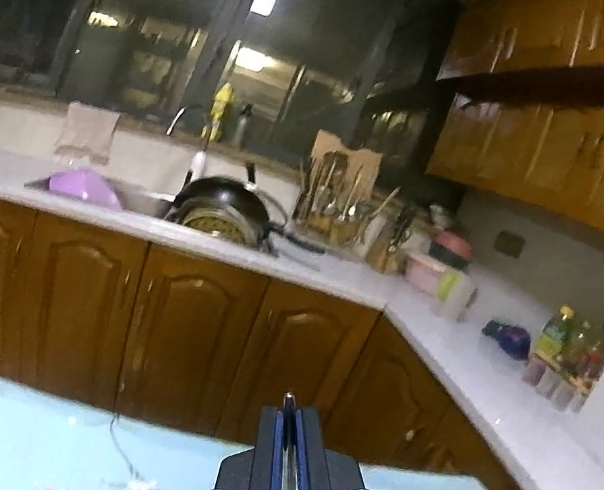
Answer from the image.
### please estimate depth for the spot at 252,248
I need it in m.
about 1.189 m

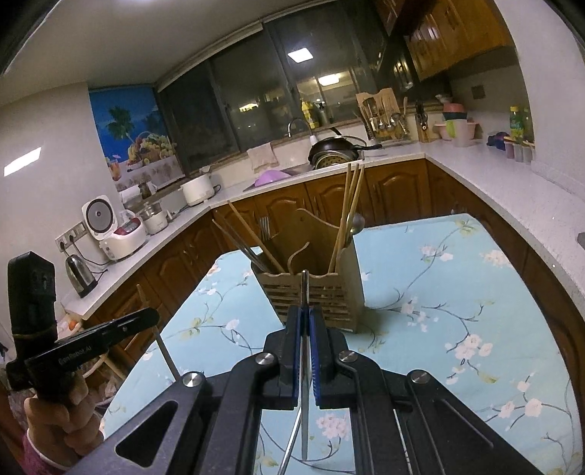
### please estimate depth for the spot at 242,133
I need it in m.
about 1.854 m

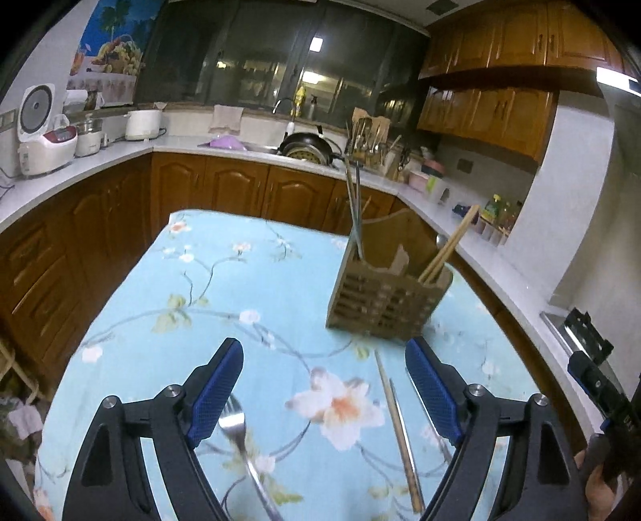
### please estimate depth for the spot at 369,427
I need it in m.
about 0.272 m

